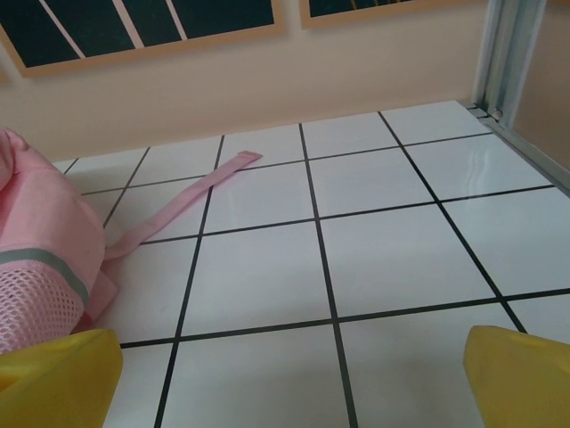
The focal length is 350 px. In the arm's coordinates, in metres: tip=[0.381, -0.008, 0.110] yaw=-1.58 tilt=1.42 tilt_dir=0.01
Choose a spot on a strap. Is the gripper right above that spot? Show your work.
Strap: pixel (183, 198)
Where the gripper would land: below the image
Gap right in the image ≈ -0.118 m
Gap up in the image ≈ 0.238 m
Image right, in the arm's axes = (cos(yaw), sin(yaw)) = (cos(-1.58), sin(-1.58)) = (-0.009, -1.000)
Image up, in the arm's axes = (-sin(yaw), cos(yaw)) = (1.000, -0.009)
Move = gap right × image right + gap up × image up = -0.118 × (-0.009, -1.000) + 0.238 × (1.000, -0.009) = (0.239, 0.116) m
Target = tip + move = (0.381, -0.008) + (0.239, 0.116) = (0.620, 0.108) m
Distance to move = √(0.239² + 0.116²) = 0.266 m
Lined up (within 0.02 m)? 0.266 ≥ 0.02, so no
